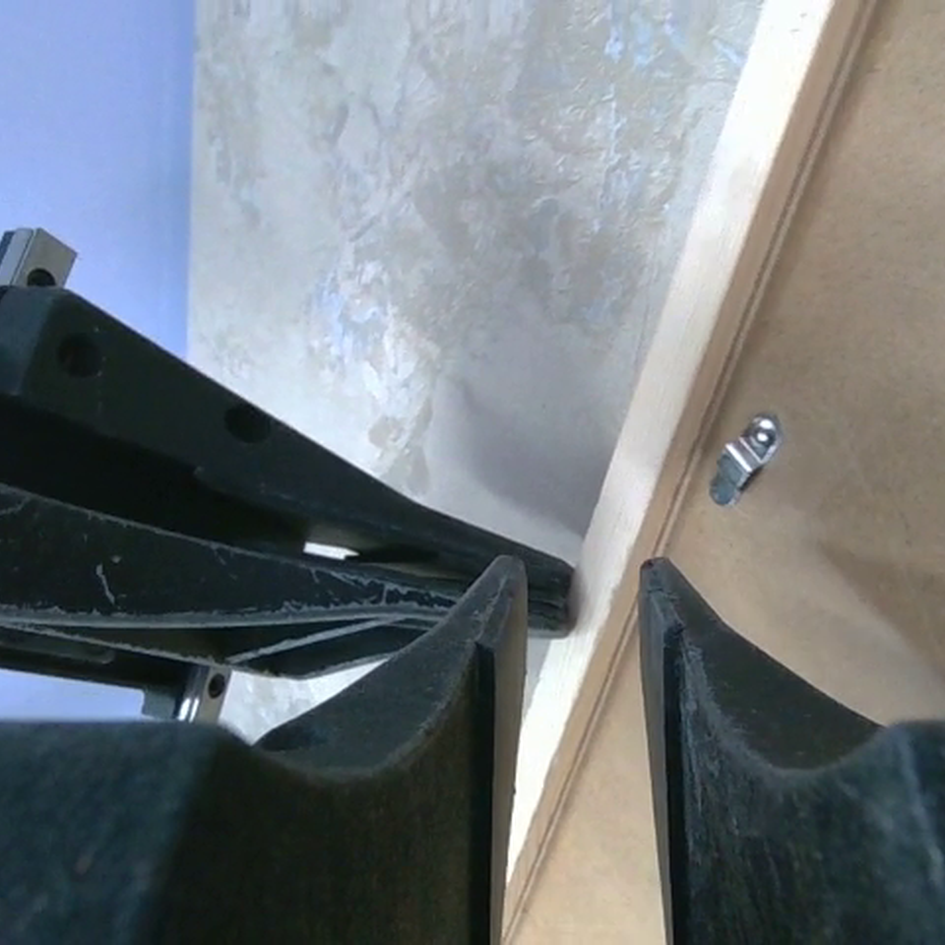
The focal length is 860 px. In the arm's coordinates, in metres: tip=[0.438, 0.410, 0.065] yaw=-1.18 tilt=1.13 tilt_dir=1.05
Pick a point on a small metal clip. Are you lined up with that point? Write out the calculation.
Small metal clip: at (751, 451)
Spot straight below the gripper: (738, 550)
Error right in the picture ≈ 0.005 m
Error up in the picture ≈ 0.020 m
Picture right, in the arm's axes = (cos(yaw), sin(yaw)) = (cos(-1.18), sin(-1.18)) = (0.381, -0.925)
Picture up, in the arm's axes = (-sin(yaw), cos(yaw)) = (0.925, 0.381)
Move = error right × picture right + error up × picture up = 0.005 × (0.381, -0.925) + 0.020 × (0.925, 0.381) = (0.020, 0.003) m
Goal = tip + move = (0.438, 0.410) + (0.020, 0.003) = (0.458, 0.413) m
Distance to move = √(0.020² + 0.003²) = 0.02022 m
Lined up (within 0.02 m)? 0.02022 ≥ 0.02, so no
